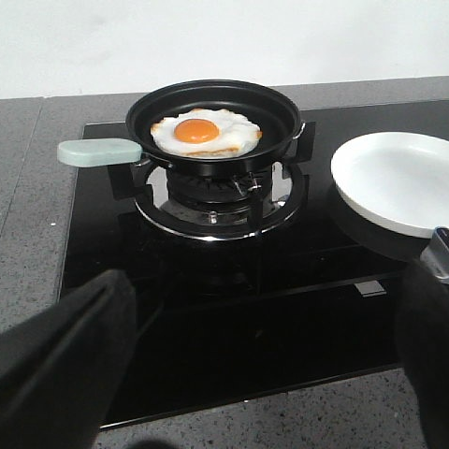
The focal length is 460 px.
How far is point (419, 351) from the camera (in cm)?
9.9
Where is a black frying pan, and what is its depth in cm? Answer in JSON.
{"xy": [270, 109], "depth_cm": 48.3}
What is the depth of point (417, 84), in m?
0.749
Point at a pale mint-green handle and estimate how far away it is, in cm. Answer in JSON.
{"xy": [92, 152], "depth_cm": 33.0}
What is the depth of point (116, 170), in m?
0.428
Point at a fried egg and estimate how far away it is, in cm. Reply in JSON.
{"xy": [201, 133], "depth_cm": 43.5}
